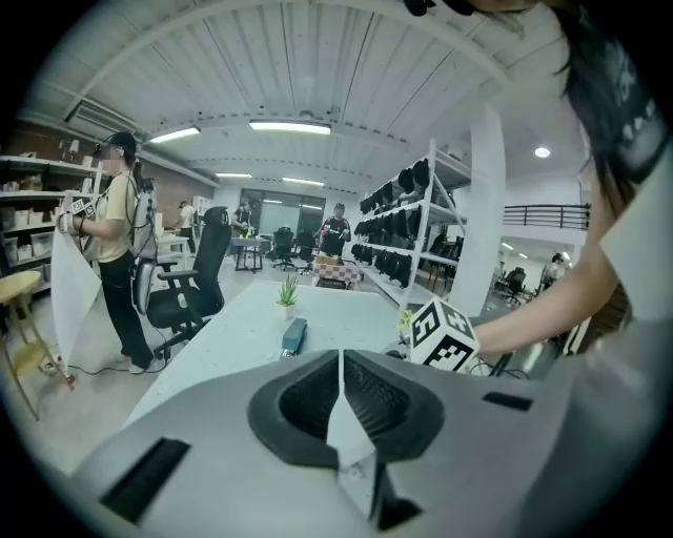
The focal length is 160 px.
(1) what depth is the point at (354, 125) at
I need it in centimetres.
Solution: Roughly 204.9 cm from the viewpoint.
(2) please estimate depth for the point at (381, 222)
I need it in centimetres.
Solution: I'd say 183.0 cm.
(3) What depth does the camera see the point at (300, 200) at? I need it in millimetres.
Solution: It's about 4406 mm away.
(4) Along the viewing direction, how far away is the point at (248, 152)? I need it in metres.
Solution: Approximately 3.177 m.
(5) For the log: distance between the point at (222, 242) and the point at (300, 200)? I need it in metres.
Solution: Somewhere around 3.920 m.
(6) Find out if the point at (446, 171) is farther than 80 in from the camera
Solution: Nope
